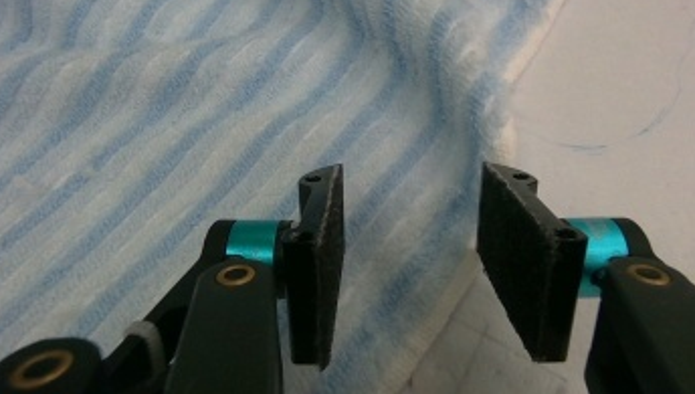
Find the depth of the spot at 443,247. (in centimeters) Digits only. 11.3
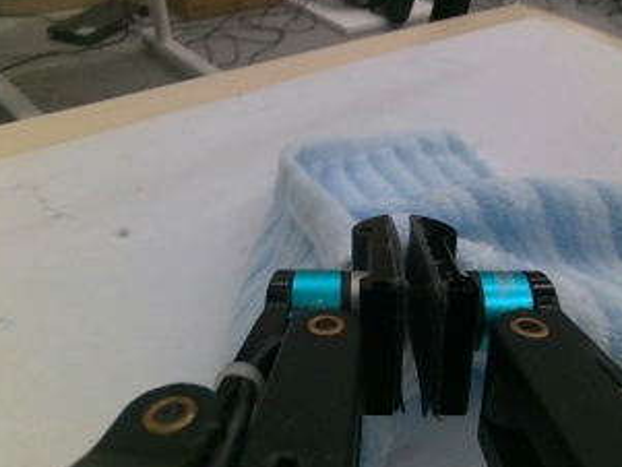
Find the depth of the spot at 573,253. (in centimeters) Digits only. 16.7
